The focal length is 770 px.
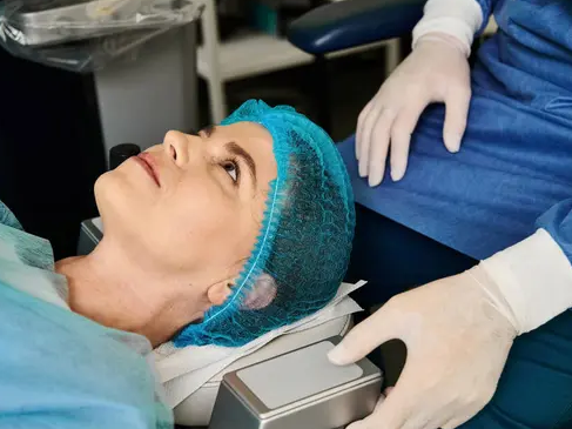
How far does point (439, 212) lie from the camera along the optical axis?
118 cm

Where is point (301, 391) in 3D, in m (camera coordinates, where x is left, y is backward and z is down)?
(-0.02, -0.79, 0.18)

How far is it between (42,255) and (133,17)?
2.05ft

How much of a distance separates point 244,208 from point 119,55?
2.31 ft

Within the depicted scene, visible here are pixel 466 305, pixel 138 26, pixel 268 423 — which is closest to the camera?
pixel 268 423

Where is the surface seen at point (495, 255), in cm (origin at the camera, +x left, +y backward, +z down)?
(-26, -96, 5)

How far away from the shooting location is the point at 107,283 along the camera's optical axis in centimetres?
103

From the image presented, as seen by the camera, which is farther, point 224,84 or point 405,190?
point 224,84

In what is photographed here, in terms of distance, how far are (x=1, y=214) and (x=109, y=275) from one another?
234 mm

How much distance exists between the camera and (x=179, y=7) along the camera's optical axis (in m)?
1.57

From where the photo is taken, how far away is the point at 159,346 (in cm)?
104

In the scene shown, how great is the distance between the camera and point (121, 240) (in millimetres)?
1008

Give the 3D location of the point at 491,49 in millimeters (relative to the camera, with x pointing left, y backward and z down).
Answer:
(-353, -1320, -282)

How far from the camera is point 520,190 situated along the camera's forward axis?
114 centimetres

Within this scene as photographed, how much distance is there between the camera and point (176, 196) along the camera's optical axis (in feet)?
3.22

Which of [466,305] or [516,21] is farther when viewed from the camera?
[516,21]

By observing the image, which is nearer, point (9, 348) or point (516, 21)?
point (9, 348)

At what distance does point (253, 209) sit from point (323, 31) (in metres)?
0.41

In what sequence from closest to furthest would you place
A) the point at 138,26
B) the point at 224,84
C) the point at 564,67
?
1. the point at 564,67
2. the point at 138,26
3. the point at 224,84

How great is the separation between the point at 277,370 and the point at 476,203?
0.49 m

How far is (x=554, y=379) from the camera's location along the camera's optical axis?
0.94 meters

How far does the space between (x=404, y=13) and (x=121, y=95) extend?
64 cm

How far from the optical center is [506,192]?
1148 mm
